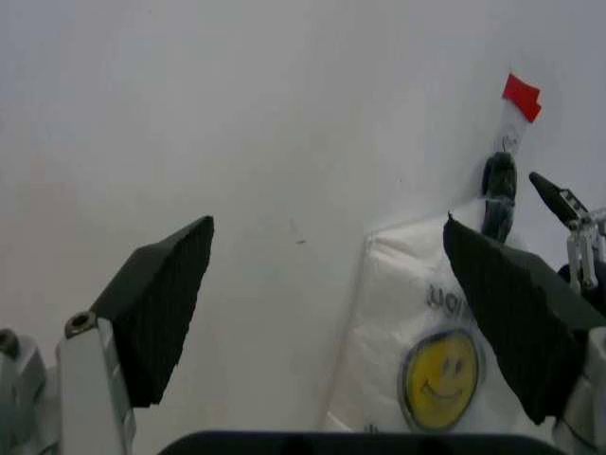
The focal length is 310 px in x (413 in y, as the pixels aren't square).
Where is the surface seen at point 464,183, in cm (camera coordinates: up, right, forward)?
(5.0, 22.9, 42.6)

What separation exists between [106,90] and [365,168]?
1.066ft

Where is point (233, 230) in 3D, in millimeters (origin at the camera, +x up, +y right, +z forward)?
(0, -88, 404)

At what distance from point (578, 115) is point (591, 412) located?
19.90 inches

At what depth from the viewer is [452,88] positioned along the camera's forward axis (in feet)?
1.312

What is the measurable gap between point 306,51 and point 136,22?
0.197 m

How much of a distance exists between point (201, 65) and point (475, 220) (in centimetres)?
37.3

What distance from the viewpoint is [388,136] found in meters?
0.403

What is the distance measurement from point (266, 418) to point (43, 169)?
0.384m

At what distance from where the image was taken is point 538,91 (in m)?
0.413

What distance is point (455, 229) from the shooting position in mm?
117

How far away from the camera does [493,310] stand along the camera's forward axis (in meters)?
0.096

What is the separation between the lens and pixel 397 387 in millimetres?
395

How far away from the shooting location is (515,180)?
407mm

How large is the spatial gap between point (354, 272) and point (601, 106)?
387 millimetres

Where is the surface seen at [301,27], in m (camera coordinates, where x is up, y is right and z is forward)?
(0.184, 0.001, 0.367)

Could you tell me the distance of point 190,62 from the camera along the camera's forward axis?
0.361 meters

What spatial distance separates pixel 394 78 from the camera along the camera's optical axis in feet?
1.279
